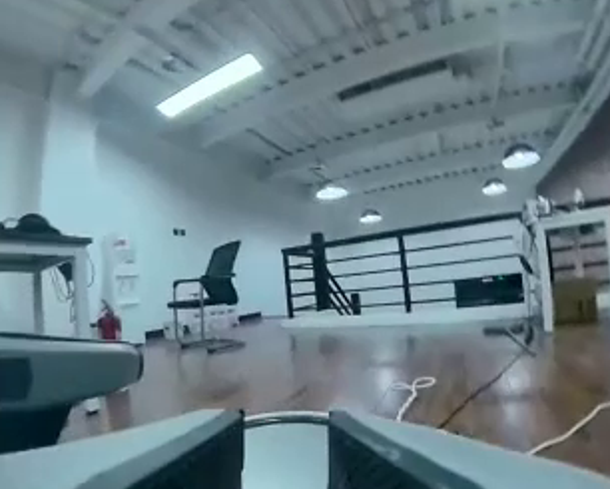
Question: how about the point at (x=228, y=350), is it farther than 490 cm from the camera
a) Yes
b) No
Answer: b

